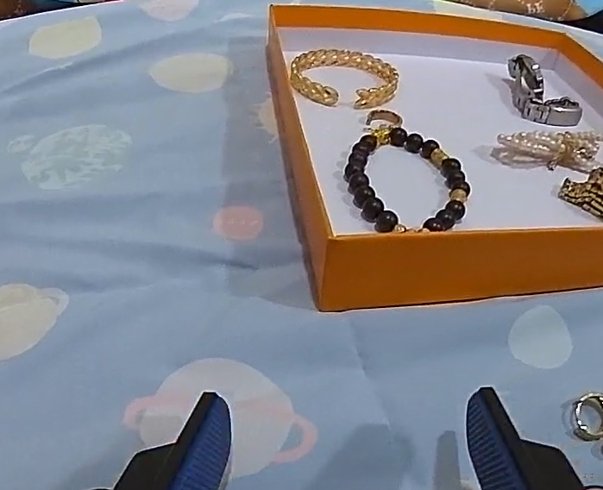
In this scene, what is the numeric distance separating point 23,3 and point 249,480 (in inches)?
17.96

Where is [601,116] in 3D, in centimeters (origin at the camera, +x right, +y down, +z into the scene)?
(18.7, -8.3, 28.8)

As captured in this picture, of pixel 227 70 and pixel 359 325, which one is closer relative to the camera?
pixel 359 325

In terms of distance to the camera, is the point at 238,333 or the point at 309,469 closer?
the point at 309,469

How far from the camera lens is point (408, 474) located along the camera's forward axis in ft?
0.42

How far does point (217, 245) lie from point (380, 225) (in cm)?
6.0

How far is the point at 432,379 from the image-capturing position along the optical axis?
15.1 centimetres

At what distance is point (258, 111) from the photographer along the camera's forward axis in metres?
0.26

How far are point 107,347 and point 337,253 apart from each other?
0.08 metres

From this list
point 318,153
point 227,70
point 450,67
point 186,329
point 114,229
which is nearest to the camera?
point 186,329

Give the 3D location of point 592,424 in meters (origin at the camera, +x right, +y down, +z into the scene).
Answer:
(0.089, 0.055, 0.139)

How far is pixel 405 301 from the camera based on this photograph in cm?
16.7

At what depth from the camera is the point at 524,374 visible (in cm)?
15.3

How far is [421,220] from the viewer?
0.20m

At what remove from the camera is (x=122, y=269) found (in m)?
0.18

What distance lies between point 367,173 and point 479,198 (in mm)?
49

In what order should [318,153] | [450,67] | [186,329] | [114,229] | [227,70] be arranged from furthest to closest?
[450,67] → [227,70] → [318,153] → [114,229] → [186,329]

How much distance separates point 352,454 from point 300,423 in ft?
0.06

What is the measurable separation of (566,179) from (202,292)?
0.559 ft

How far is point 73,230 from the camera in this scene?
0.19 metres

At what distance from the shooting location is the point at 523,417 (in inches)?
5.59

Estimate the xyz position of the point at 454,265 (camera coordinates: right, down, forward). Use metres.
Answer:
(0.047, 0.006, 0.158)

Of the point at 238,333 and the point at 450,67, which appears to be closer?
the point at 238,333
